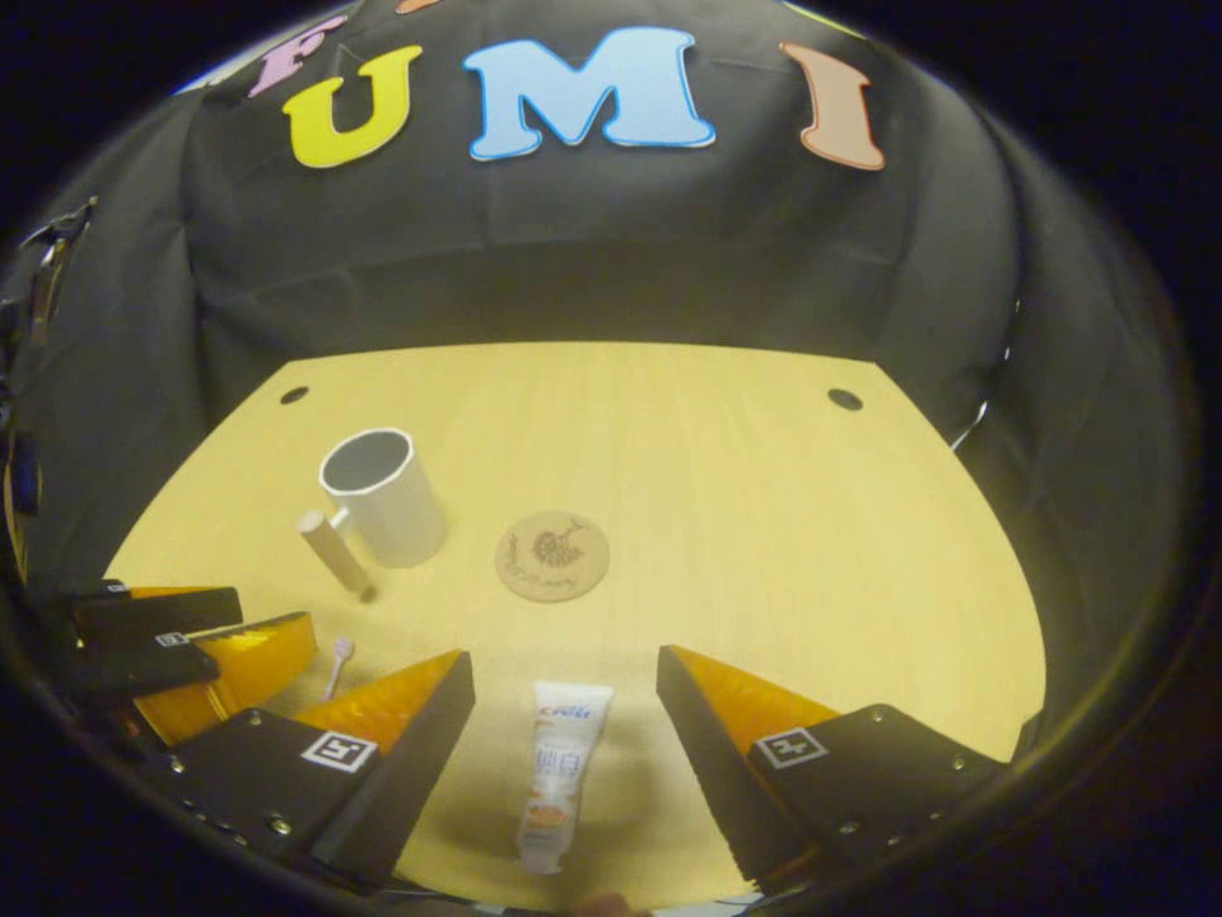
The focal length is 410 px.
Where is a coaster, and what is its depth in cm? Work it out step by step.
Pixel: (553, 545)
Endpoints: (495, 557), (609, 557)
Span in the image = 609 - 495 = 114 px
True span ≈ 8.9 cm
Depth = focal length · true span / span in the image = 410 · 8.9 / 114 = 32.0 cm
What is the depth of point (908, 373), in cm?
48.1
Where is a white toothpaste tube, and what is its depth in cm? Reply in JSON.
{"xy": [570, 704], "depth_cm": 21.2}
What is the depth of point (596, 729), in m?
0.199
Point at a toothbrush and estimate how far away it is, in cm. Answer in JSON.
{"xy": [344, 645], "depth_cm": 24.1}
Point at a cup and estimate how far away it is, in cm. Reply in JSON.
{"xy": [378, 460], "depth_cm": 30.6}
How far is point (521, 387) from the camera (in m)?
0.534
